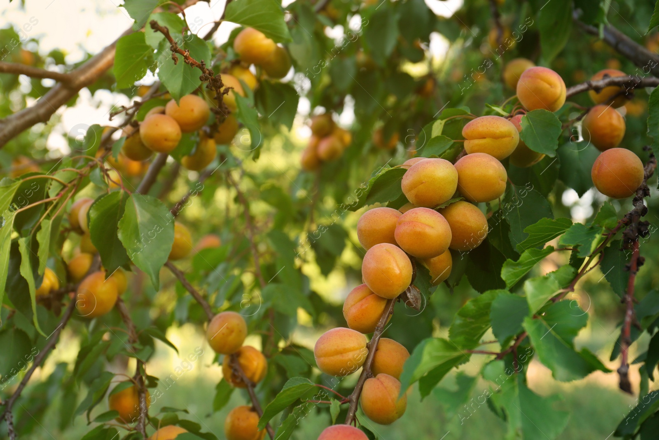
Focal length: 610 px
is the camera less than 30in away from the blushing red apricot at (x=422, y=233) yep
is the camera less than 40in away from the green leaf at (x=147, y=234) yep
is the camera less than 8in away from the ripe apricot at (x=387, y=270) nope
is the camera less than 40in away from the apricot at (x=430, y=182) yep
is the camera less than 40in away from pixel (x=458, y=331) yep
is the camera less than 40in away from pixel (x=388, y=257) yep
